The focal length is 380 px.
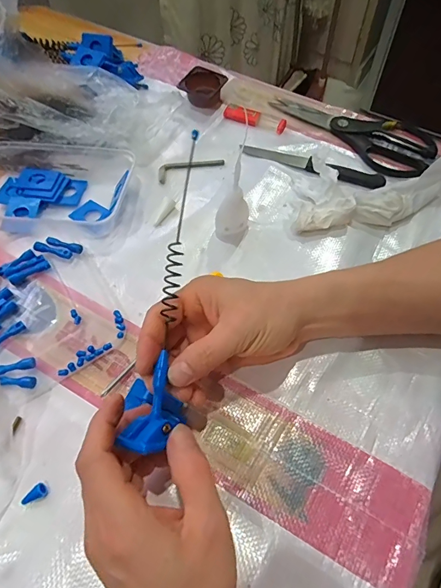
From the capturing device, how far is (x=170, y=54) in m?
0.57

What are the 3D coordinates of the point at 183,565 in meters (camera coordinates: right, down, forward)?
(-0.017, 0.137, 0.204)

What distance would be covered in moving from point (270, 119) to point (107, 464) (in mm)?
437

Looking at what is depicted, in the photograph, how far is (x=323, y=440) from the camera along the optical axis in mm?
303

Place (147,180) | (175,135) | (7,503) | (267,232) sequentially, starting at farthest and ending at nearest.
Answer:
(175,135) > (147,180) > (267,232) > (7,503)

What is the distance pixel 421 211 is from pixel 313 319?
8.84 inches

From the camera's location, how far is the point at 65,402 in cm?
32.9

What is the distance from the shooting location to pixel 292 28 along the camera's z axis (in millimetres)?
1603

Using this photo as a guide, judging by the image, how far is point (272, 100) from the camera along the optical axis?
516 mm

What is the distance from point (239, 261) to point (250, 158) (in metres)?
0.15

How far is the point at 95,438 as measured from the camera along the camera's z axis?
233mm

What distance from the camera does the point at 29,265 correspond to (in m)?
0.39

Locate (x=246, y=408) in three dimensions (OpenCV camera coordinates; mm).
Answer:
(23, 92, 317)

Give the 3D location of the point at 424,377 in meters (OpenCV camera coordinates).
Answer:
(0.177, 0.071, 0.322)

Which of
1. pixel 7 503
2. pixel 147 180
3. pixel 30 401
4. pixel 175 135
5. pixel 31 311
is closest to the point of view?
pixel 7 503

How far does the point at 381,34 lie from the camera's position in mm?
1666

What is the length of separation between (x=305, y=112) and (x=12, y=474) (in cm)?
50.5

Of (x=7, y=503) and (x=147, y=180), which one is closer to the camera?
(x=7, y=503)

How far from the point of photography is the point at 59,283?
380 millimetres

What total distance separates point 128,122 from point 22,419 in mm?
324

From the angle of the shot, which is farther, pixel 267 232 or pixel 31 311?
pixel 267 232

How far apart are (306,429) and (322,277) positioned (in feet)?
0.40

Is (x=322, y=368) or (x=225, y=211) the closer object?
(x=322, y=368)
